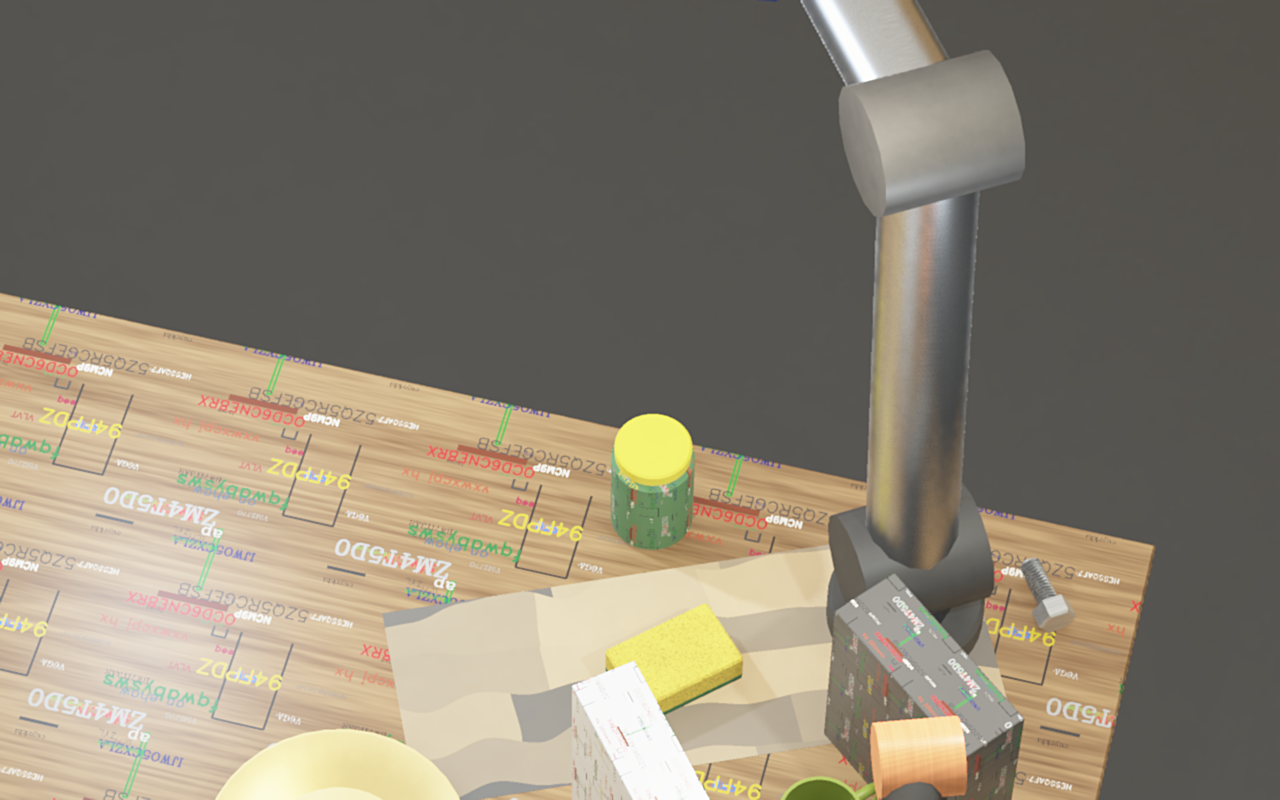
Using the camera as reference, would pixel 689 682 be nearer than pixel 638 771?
No

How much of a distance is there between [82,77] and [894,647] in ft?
5.936

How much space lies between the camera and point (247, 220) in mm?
5399

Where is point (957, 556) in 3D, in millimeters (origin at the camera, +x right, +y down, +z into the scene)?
(277, 136, 4158)

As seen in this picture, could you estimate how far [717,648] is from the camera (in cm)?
422.9

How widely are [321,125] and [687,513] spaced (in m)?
1.311

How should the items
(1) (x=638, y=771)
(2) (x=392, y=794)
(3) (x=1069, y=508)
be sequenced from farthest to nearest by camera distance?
(3) (x=1069, y=508) > (2) (x=392, y=794) > (1) (x=638, y=771)

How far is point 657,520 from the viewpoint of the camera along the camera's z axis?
4277 millimetres

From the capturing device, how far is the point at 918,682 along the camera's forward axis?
13.146 ft

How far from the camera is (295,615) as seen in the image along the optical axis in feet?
14.050

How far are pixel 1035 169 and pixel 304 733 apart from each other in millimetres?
1567

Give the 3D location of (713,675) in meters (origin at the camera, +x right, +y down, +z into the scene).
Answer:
(0.065, 0.244, 4.218)

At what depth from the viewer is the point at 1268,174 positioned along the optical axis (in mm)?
5452

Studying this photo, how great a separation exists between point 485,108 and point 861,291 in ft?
1.627

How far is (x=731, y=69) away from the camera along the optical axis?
217.57 inches

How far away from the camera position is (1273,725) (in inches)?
198.87

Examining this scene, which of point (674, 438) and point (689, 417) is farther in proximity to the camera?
point (689, 417)

